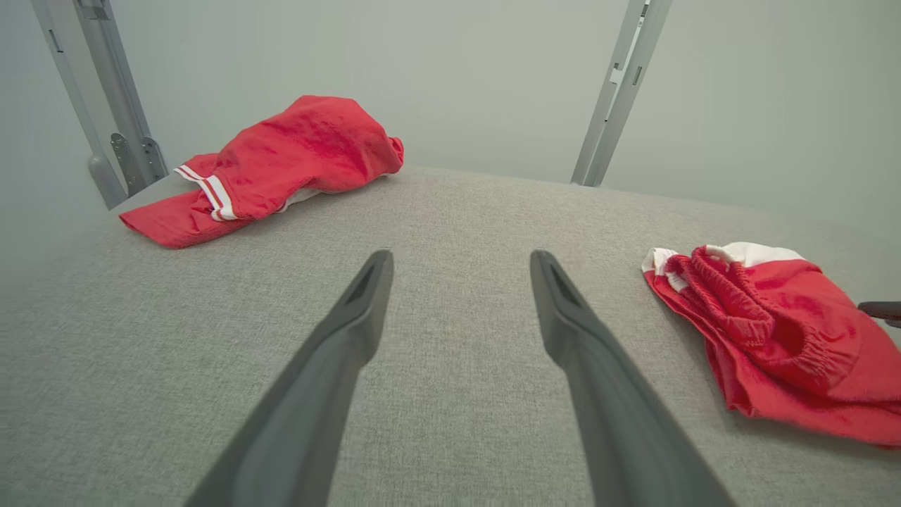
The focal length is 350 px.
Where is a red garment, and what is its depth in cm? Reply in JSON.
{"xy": [317, 150], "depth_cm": 34.6}
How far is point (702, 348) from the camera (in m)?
0.241
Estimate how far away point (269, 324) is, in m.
0.221
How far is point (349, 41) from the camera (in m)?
0.640
